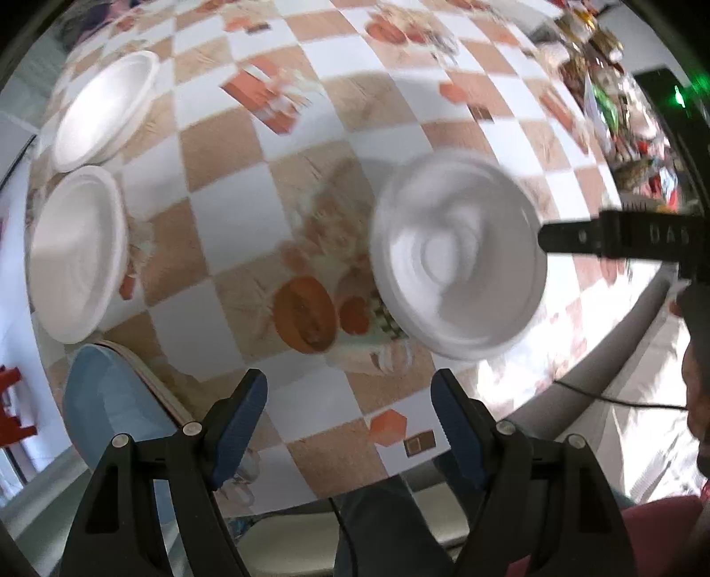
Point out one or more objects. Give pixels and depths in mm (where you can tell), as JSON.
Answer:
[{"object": "blue plate", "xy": [111, 408]}, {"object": "white bowl", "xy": [457, 262], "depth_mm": 170}]

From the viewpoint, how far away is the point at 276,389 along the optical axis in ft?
0.581

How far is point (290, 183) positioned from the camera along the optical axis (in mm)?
171

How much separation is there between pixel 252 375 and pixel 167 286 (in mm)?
120

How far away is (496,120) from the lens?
191mm

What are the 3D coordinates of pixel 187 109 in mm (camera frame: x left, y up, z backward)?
(137, 162, -156)

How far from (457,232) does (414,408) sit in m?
0.130

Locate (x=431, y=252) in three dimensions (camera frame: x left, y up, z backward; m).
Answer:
(-0.053, 0.032, -0.168)

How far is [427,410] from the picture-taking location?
0.192 meters

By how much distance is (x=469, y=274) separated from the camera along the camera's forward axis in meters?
0.170

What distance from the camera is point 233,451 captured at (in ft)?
0.234

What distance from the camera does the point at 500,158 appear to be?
0.631 feet

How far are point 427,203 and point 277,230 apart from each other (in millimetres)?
98

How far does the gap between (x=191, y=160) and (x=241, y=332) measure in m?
0.136

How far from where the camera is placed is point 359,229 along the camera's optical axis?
0.179 metres
